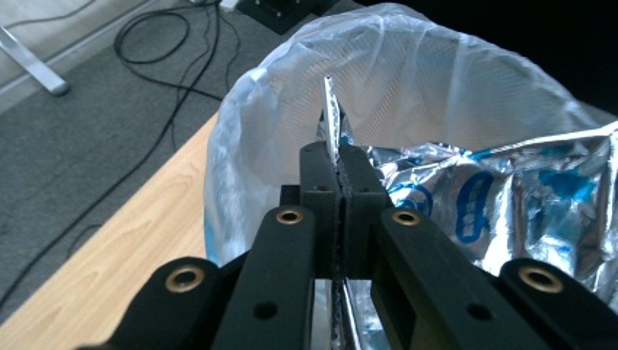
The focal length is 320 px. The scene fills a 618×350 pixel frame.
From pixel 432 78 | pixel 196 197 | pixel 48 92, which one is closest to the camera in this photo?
pixel 432 78

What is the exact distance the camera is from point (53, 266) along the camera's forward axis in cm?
100.1

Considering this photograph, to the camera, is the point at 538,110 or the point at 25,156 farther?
the point at 25,156

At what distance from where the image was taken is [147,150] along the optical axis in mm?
1202

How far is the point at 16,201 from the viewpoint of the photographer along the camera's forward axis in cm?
109.4

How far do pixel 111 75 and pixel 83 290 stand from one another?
4.217 ft

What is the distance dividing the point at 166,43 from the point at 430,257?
1.691 m

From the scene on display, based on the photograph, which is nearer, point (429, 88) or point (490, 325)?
point (490, 325)

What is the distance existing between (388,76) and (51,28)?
1885 mm

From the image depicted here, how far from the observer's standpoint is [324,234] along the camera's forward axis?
85 mm

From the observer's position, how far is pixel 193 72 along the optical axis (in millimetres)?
1393

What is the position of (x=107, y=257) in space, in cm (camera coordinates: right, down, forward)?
(-26.1, 10.6, 40.6)

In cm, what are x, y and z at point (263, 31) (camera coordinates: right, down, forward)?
(-22.4, -69.8, 153.0)

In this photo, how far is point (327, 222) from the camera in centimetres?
8.4

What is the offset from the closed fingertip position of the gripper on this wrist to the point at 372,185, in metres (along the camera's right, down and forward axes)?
(0.007, 0.001, -0.025)

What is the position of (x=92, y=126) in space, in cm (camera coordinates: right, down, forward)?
(-85.9, -19.5, 124.5)

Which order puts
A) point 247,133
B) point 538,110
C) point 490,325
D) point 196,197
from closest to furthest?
point 490,325 → point 247,133 → point 538,110 → point 196,197

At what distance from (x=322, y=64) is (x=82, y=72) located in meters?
1.567

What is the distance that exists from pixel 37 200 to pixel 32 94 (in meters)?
0.514

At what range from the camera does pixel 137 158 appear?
118.5cm

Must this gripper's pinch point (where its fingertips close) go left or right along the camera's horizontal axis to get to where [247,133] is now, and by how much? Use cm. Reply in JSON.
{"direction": "left", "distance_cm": 4.9}

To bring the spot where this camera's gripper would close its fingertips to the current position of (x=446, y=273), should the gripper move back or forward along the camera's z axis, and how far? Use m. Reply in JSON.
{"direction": "back", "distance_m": 0.053}

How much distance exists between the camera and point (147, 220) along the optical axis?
43.0 cm

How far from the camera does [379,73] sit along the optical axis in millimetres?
249

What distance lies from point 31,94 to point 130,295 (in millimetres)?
1399

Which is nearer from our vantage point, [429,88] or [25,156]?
[429,88]

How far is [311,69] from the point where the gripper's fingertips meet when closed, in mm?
135
